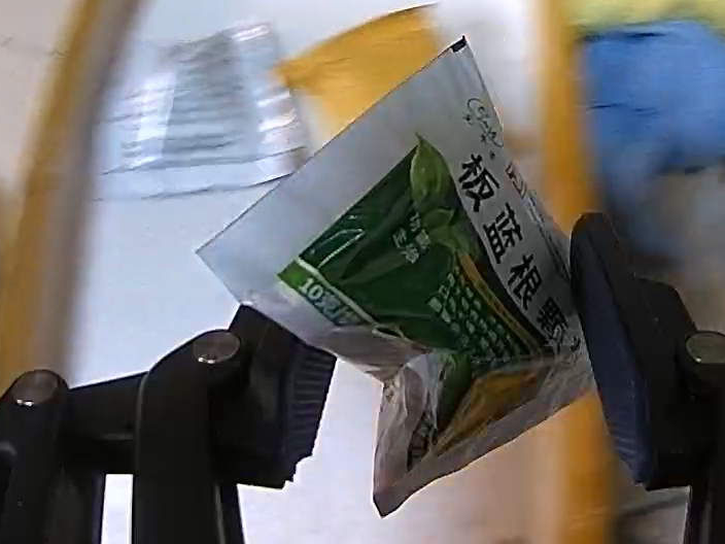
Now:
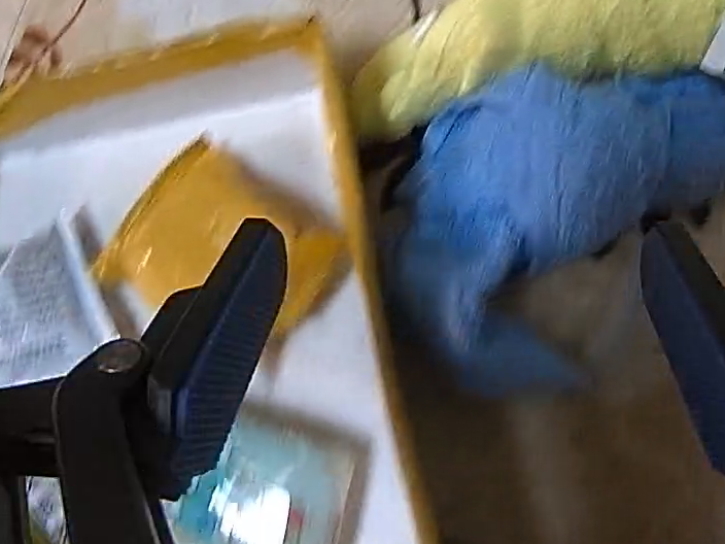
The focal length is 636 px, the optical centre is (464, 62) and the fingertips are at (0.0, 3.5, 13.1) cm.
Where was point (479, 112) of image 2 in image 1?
[653, 40]
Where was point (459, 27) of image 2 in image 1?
out of view
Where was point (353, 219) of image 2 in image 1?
[560, 90]
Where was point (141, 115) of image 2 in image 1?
out of view
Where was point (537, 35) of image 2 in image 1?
[708, 0]
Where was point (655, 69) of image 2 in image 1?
out of view
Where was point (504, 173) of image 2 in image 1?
[674, 88]
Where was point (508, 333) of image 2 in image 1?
[650, 203]
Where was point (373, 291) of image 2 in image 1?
[572, 147]
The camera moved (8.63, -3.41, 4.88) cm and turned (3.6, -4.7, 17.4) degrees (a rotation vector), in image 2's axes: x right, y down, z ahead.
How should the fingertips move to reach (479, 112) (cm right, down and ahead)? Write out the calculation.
In image 1: (653, 40)
Lens distortion: small
Without the rotation = (653, 40) rotated by (-3.6, 4.7, -17.4) degrees = (700, 14)
Shift in x = 700 - 479 = 221 px
Pixels from centre = 700 - 464 = 236 px
Depth = (focal length * move right - pixels from centre * move ahead) / shift = (636 * 8.63 - 236 * 4.88) / 221 = (5488.68 - 1151.68) / 221 = 4337 / 221 = 19.6 cm
Right of the camera = (x - centre x) * depth / focal length = (479 - 464) * 19.6 / 636 = 0.5 cm
Down from the camera = (y - centre y) * depth / focal length = (112 - 62) * 19.6 / 636 = 1.5 cm
From the fingertips = (right, down, depth) - fingertips = (0.5, 1.5, 19.6) - (0.0, 3.5, 13.1) = (0.5, -2.0, 6.5) cm
Between the fingers? no
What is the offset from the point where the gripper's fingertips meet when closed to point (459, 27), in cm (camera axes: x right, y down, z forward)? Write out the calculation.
In image 1: out of view, so can't triangulate
Depth by eye ≈ 19.2 cm
Right of the camera = (x - centre x) * depth / focal length = (459 - 464) * 19.2 / 636 = -0.2 cm
Down from the camera = (y - centre y) * depth / focal length = (27 - 62) * 19.2 / 636 = -1.1 cm
From the fingertips = (right, down, depth) - fingertips = (-0.2, -1.1, 19.2) - (0.0, 3.5, 13.1) = (-0.2, -4.6, 6.1) cm
Between the fingers? no
